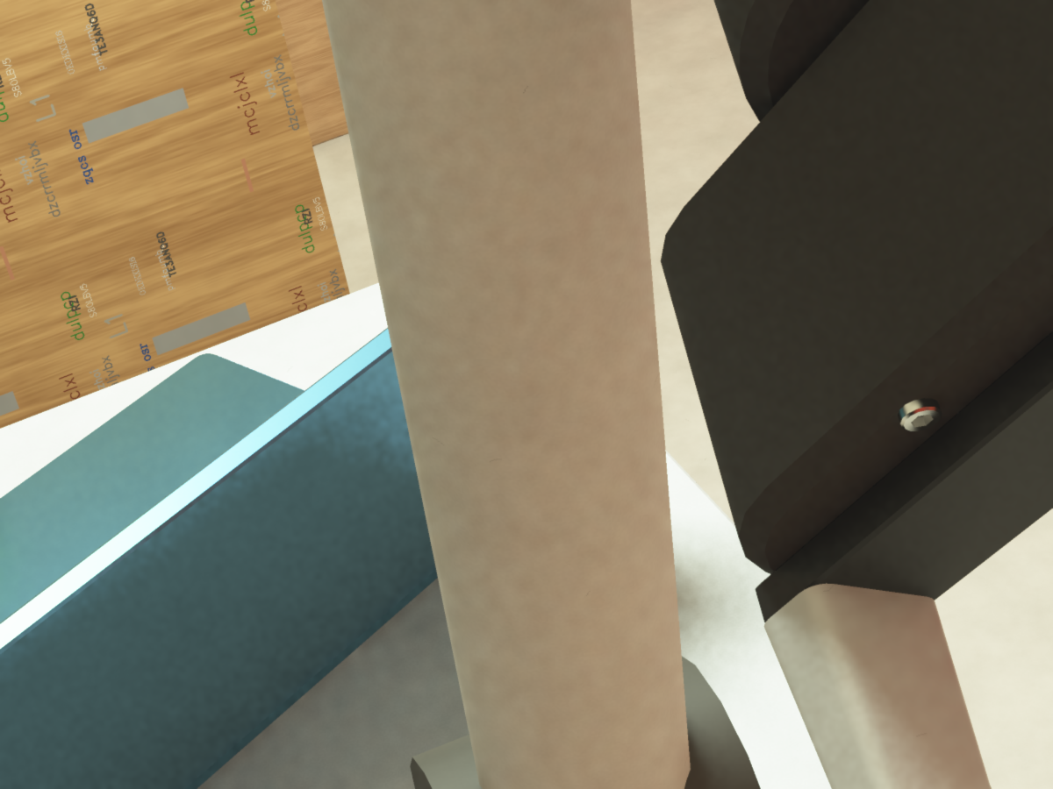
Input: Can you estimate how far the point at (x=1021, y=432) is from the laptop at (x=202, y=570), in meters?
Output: 0.467 m
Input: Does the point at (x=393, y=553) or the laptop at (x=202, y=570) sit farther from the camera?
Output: the point at (x=393, y=553)
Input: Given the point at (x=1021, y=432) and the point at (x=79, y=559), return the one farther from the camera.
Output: the point at (x=79, y=559)
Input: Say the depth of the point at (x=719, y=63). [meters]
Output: 2.794 m
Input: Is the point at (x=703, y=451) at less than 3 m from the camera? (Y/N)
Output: Y
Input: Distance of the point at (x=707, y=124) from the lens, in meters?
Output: 2.668 m
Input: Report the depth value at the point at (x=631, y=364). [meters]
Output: 0.424 m
